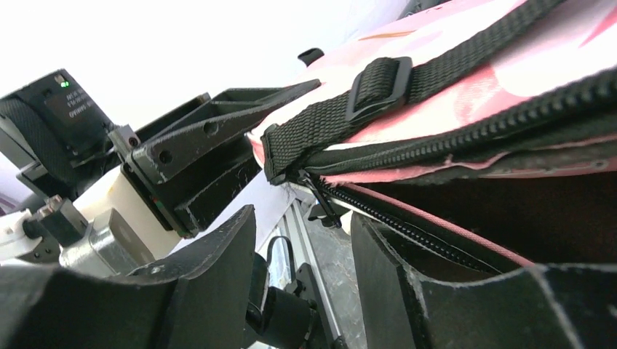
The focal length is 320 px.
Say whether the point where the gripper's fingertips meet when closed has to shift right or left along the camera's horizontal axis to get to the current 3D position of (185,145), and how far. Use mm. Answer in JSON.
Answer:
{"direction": "left", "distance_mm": 69}

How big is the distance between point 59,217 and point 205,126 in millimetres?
87

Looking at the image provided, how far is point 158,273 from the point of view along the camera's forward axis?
0.070m

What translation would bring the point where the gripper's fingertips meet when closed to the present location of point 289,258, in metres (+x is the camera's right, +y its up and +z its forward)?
(-0.025, -0.113, 0.344)

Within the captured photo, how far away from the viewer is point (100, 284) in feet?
0.132

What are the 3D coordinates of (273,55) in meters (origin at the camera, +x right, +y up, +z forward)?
(-0.059, 0.217, 0.566)

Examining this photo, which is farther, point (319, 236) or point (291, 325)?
point (319, 236)

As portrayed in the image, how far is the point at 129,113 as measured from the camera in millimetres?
556

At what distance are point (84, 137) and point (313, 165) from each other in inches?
7.75

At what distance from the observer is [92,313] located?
39 mm

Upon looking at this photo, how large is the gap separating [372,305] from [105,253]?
11.6cm

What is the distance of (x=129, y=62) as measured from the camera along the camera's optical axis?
0.530m

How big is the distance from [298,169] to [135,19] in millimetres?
544

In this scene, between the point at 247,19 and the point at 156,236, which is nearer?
the point at 156,236

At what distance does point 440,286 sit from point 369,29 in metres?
0.612

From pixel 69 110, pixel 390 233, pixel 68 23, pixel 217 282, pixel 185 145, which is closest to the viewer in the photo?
pixel 217 282

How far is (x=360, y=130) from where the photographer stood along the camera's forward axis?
0.099 metres

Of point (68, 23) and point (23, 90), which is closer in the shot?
point (23, 90)

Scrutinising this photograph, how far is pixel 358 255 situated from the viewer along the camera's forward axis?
121 mm

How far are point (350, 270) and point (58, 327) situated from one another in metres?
0.372

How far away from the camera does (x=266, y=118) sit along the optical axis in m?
0.203

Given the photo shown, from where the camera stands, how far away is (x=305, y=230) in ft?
1.813

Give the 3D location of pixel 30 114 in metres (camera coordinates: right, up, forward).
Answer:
(-0.179, 0.040, 0.202)

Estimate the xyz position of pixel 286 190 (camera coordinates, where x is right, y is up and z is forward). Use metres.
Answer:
(-0.043, -0.032, 0.661)

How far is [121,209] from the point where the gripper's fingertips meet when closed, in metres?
0.100

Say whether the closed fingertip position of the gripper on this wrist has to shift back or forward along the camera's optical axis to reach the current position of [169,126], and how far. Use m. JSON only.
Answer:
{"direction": "forward", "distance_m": 0.049}

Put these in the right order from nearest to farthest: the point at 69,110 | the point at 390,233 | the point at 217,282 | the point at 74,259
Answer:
the point at 217,282
the point at 390,233
the point at 74,259
the point at 69,110
